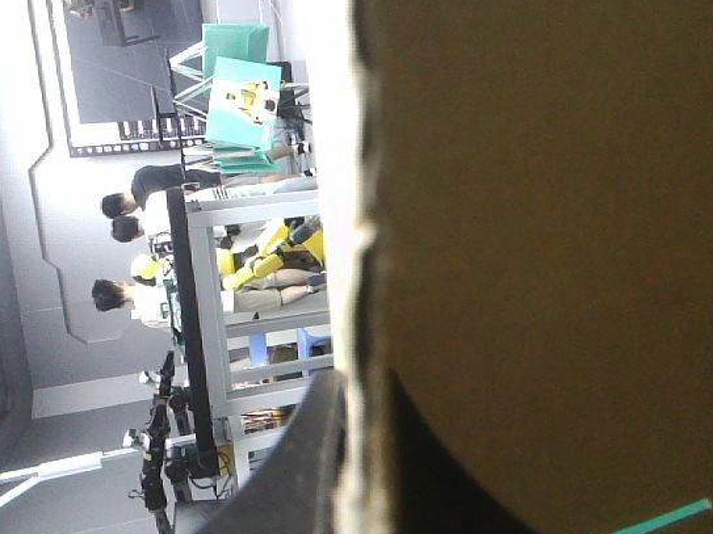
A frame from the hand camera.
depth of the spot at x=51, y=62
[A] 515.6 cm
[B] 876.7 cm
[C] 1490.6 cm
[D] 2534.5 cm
[A] 515.6 cm
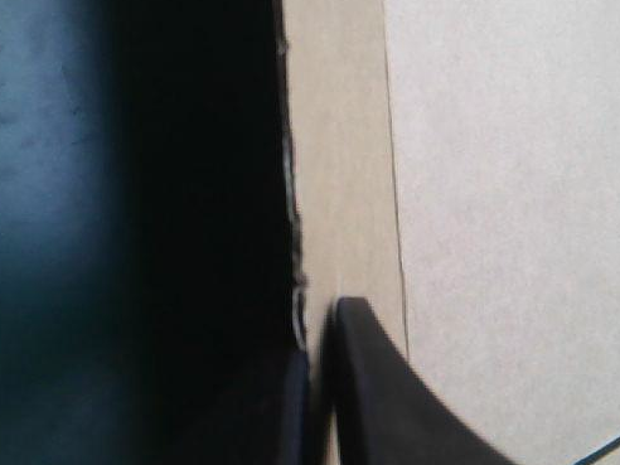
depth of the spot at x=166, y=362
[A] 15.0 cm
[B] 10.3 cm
[A] 15.0 cm
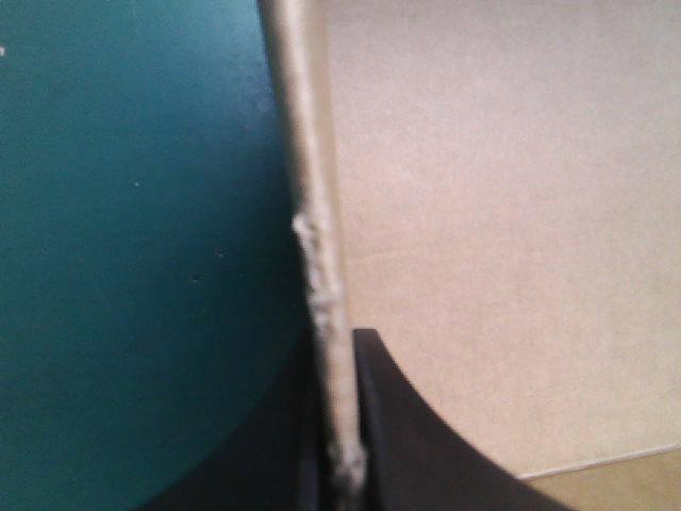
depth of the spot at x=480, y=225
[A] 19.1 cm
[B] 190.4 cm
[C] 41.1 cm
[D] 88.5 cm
[A] 19.1 cm
